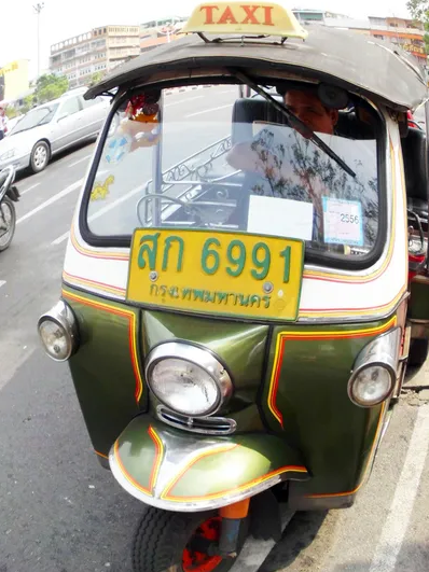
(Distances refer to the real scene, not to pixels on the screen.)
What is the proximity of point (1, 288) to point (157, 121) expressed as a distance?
427 cm

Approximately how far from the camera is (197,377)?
2.54m

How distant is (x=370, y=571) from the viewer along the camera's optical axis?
317 centimetres

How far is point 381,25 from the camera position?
57.7 ft

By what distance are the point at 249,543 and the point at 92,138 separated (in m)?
12.4

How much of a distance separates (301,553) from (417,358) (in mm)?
1975

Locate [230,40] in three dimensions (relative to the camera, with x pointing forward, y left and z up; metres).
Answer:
(3.02, -0.07, 1.15)

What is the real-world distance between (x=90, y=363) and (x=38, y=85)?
79.3 m

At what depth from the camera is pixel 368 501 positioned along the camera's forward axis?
11.9ft

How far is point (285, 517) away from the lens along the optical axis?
11.4 feet

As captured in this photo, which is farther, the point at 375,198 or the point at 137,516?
the point at 137,516

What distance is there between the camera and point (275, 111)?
288 cm

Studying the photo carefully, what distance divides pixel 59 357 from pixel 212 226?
2.96 ft

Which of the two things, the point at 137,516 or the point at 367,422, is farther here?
the point at 137,516

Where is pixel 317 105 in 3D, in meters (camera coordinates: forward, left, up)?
(2.86, -0.46, 0.80)

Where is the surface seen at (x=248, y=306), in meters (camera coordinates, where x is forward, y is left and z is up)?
(2.61, -0.14, -0.08)

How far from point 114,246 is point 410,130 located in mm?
2166

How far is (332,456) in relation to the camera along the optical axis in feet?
9.10

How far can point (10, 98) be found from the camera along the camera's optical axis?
39793 mm

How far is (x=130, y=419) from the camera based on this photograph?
299 cm
